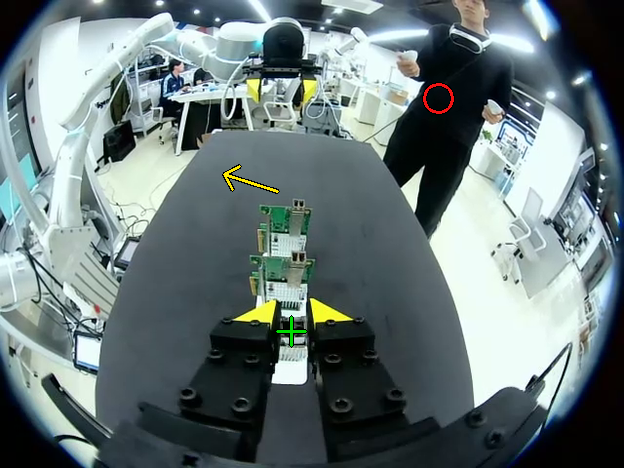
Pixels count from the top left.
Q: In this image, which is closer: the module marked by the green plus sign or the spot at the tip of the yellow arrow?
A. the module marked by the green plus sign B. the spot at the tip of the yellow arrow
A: A
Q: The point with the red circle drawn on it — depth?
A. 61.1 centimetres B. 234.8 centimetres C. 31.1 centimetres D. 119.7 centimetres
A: A
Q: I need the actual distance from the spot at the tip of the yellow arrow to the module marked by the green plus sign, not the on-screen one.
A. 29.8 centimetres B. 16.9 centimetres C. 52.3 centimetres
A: C
